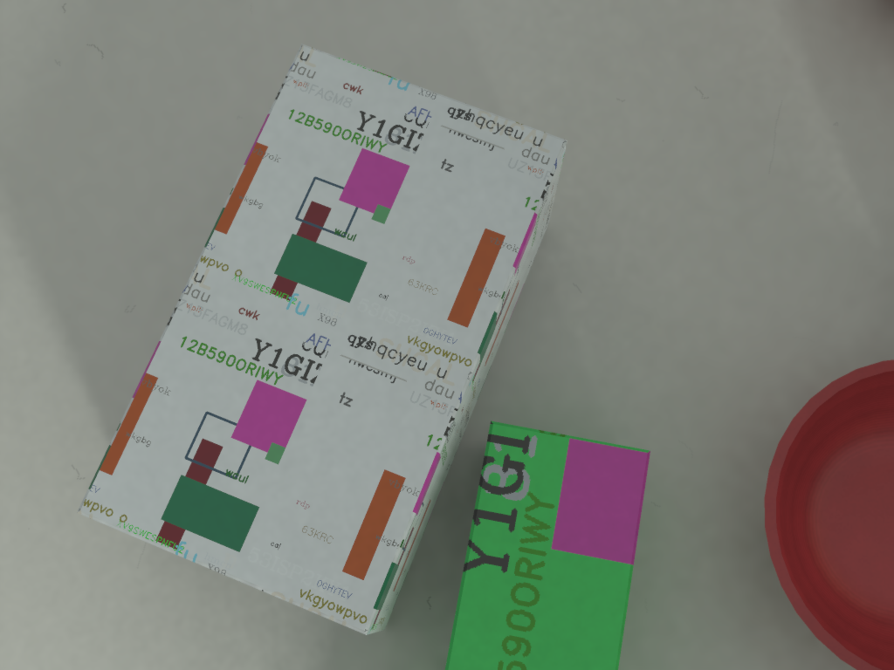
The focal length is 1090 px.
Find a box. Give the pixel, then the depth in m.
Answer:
[333, 340], 0.262 m

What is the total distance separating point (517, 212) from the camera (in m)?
0.27

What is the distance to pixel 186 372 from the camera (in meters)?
0.26

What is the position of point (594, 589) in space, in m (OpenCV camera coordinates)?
(0.037, 0.063, 0.270)

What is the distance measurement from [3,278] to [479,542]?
0.553ft

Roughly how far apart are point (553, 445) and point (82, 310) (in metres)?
0.15

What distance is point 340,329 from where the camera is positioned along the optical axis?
0.26 metres

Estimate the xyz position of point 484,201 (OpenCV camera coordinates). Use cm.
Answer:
(0.9, -3.3, 27.0)

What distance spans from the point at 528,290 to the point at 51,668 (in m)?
0.17

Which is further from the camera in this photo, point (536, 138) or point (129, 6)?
point (129, 6)

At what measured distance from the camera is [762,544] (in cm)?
30.9

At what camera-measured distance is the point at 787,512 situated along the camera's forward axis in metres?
0.30

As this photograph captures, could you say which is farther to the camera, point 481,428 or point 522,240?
point 481,428

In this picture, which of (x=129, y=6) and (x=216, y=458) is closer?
(x=216, y=458)

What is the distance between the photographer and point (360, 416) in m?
0.26

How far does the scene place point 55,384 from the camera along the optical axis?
12.71 inches

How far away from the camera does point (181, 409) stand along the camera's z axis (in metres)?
0.26
